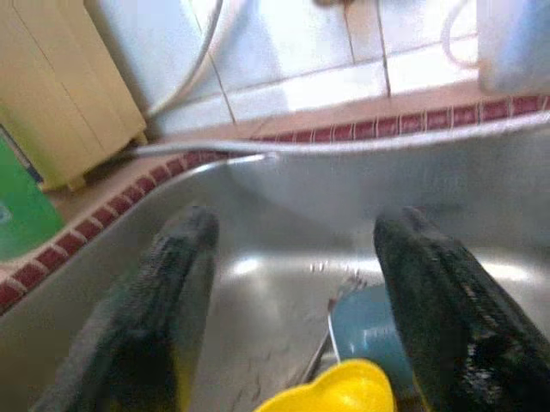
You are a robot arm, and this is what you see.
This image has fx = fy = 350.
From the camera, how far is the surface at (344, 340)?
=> 23.1 cm.
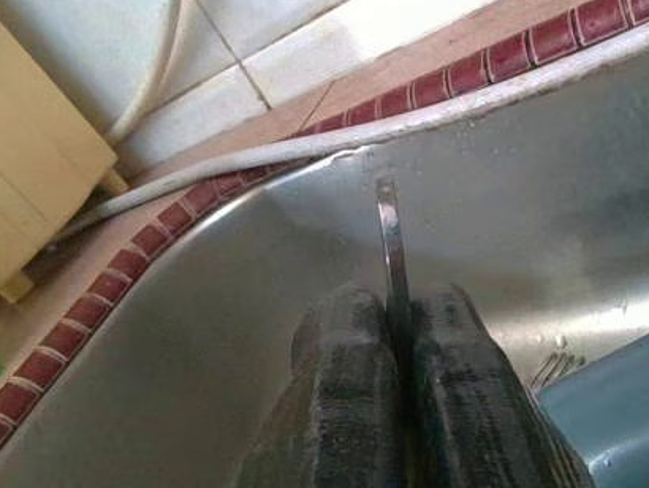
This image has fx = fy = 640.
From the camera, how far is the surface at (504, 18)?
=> 29.7 cm.
